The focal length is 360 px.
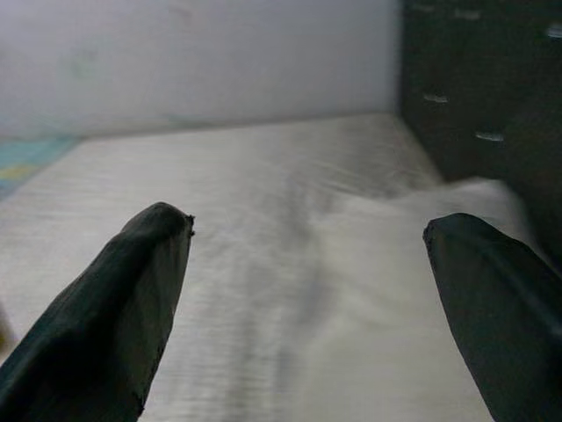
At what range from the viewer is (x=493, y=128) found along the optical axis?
58.2cm

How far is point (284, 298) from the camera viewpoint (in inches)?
23.72

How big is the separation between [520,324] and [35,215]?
111.6 cm

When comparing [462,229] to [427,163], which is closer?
[462,229]

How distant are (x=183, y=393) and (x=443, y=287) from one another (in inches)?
18.78

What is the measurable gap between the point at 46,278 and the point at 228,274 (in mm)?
374

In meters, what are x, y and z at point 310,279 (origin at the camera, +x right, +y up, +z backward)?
(0.053, -0.122, -0.634)

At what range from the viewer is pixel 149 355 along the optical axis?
7.6 cm

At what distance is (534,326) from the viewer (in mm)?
62

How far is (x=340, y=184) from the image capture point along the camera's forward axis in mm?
890

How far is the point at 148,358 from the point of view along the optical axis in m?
0.076

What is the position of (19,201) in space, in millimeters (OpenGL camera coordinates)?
(-741, 23, -1027)

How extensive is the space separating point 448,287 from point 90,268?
8.4 cm

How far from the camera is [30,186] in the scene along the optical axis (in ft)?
3.644

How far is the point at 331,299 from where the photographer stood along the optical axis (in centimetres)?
40.5

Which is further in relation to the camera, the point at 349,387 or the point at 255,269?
the point at 255,269

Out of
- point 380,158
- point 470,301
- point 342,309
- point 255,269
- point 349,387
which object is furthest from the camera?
point 380,158

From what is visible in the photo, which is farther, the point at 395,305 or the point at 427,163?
the point at 427,163

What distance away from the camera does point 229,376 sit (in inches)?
19.45

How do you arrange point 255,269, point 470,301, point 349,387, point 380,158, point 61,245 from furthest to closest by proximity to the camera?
point 380,158
point 61,245
point 255,269
point 349,387
point 470,301

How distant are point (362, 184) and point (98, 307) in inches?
33.59

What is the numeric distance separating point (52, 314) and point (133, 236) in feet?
0.075

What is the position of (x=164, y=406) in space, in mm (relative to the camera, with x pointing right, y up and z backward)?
(-149, -255, -468)
